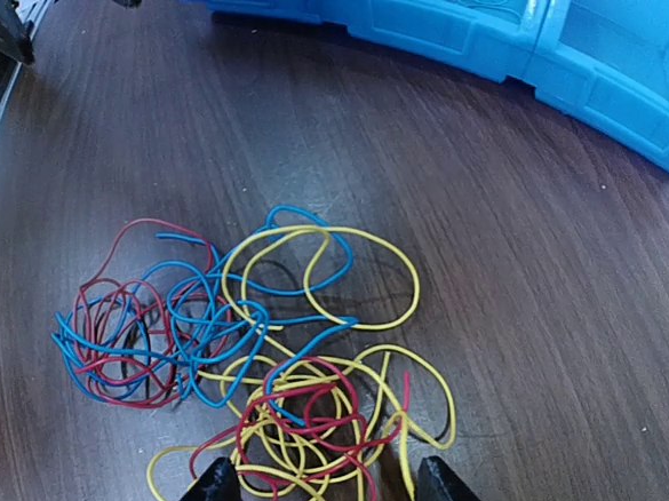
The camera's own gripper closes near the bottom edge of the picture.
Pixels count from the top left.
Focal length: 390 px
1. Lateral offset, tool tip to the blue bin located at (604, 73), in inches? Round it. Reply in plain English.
The lateral offset of the blue bin located at (604, 73) from the gripper fingertips is 7 inches right.
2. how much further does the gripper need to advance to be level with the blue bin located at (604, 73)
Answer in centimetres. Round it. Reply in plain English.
Counting only the direction the gripper points, the blue bin located at (604, 73) is ahead of the jaw tips by 14 centimetres.
